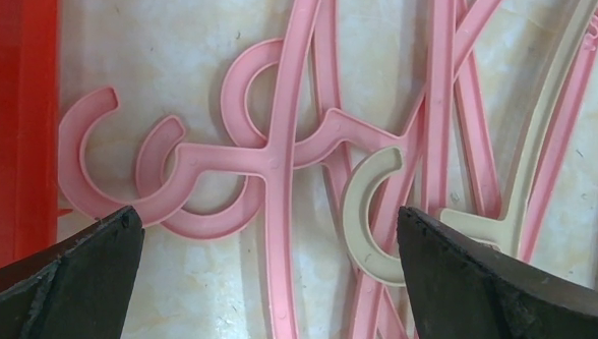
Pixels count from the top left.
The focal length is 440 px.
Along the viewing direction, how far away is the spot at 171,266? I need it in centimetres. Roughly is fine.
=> roughly 26 centimetres
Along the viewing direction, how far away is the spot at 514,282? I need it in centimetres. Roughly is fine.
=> roughly 9 centimetres
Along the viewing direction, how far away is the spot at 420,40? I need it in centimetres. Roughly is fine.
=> roughly 30 centimetres
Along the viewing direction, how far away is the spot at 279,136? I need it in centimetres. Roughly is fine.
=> roughly 25 centimetres
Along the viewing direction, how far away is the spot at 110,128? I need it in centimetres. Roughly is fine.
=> roughly 25 centimetres
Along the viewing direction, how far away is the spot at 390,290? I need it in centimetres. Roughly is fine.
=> roughly 29 centimetres
